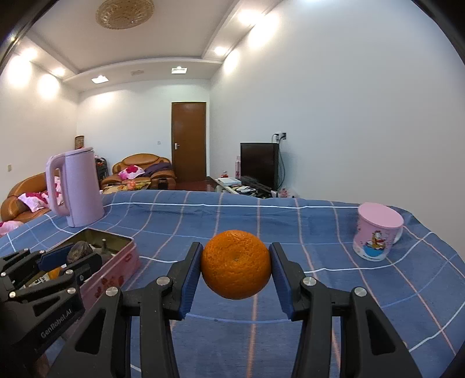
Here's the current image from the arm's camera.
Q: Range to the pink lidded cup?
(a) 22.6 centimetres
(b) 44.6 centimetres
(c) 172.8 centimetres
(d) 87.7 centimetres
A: (a)
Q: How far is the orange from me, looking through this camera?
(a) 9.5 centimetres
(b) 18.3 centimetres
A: (a)
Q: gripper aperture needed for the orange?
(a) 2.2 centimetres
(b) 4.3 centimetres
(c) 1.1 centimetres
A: (b)
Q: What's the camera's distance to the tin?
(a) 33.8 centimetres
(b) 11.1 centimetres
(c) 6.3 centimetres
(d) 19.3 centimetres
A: (d)
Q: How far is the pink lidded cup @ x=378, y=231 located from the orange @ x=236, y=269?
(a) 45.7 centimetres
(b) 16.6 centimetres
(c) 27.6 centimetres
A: (c)
